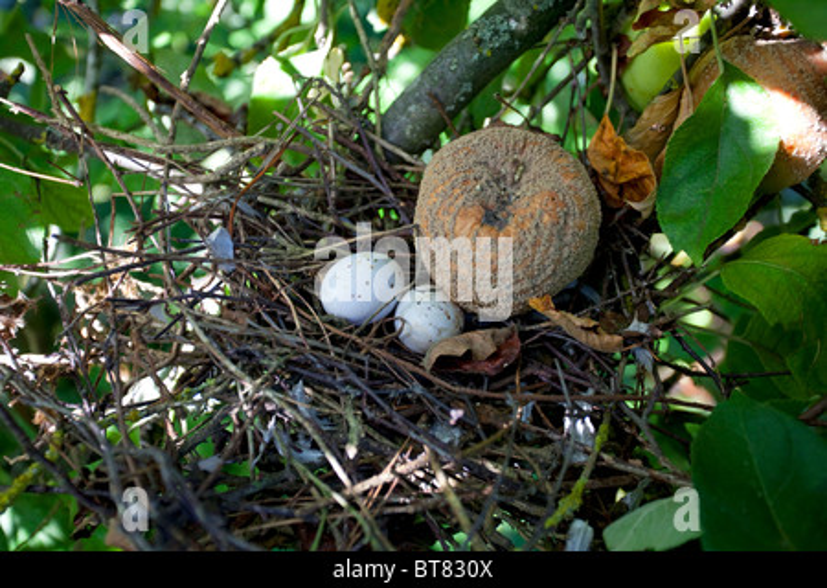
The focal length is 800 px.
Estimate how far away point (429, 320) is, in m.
0.301
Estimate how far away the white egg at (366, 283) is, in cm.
31.1
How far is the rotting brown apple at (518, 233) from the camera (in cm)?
30.0
